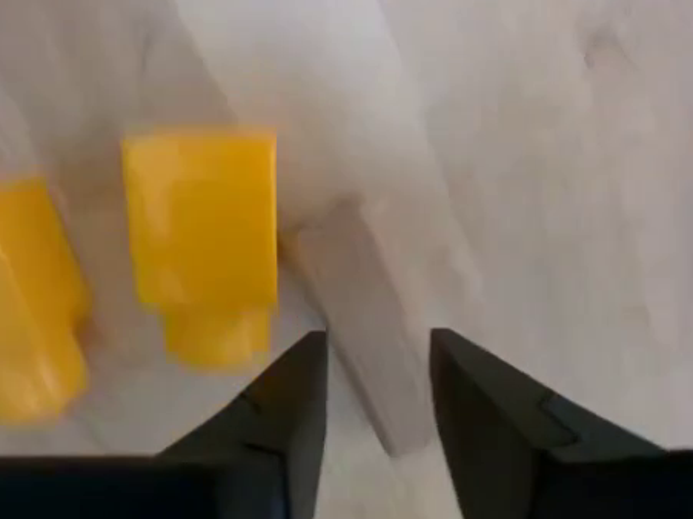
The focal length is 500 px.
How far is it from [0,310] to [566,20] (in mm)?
154

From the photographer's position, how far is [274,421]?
65 millimetres

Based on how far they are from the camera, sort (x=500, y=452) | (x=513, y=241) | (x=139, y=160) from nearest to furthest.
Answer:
1. (x=500, y=452)
2. (x=139, y=160)
3. (x=513, y=241)

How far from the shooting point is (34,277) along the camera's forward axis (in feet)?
0.360

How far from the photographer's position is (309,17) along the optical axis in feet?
0.406

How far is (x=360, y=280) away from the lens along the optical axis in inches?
5.73

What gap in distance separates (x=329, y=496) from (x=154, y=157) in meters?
0.125

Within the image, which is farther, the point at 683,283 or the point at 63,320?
the point at 683,283

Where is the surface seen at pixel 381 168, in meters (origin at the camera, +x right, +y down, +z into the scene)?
(0.010, -0.025, 0.137)

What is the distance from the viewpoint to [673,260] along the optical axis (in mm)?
157

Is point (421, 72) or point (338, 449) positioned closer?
point (421, 72)

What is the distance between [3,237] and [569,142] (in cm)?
14.4

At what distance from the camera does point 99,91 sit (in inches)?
4.79

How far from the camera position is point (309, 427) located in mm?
79

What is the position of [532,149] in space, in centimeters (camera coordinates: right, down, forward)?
(5.2, -3.1, 14.1)

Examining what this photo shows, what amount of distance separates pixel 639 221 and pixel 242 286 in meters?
0.120

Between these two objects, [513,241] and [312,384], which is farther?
[513,241]

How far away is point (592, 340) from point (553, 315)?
1.7 centimetres

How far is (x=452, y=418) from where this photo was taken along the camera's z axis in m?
0.088

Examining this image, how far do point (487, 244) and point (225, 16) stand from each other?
0.309ft

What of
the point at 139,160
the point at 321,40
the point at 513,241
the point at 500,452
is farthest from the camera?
the point at 513,241

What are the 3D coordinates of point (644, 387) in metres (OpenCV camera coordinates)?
(0.100, 0.043, 0.170)

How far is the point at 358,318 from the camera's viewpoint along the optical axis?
0.149 m
